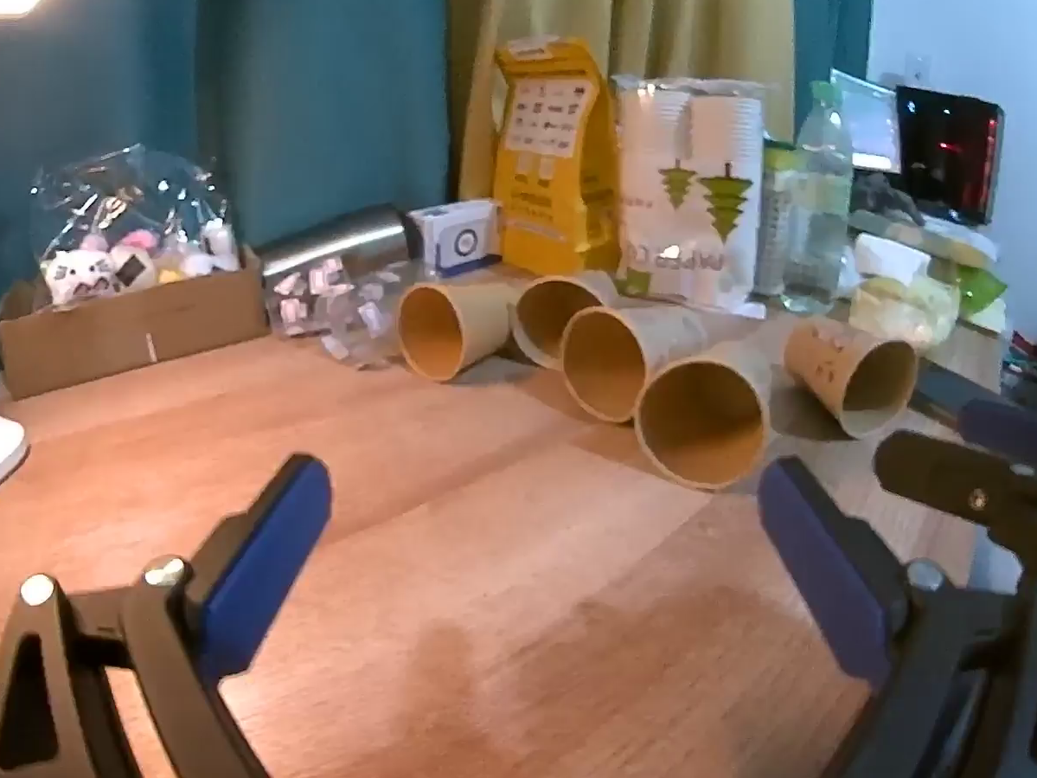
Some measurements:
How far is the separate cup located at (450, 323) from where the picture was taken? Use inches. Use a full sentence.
Looking through the camera, the separate cup located at (450, 323) is about 15.2 inches away.
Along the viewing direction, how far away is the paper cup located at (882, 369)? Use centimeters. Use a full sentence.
Measured from the camera, the paper cup located at (882, 369) is 32.1 centimeters away.
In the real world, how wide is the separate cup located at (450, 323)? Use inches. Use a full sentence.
The width of the separate cup located at (450, 323) is 3.2 inches.
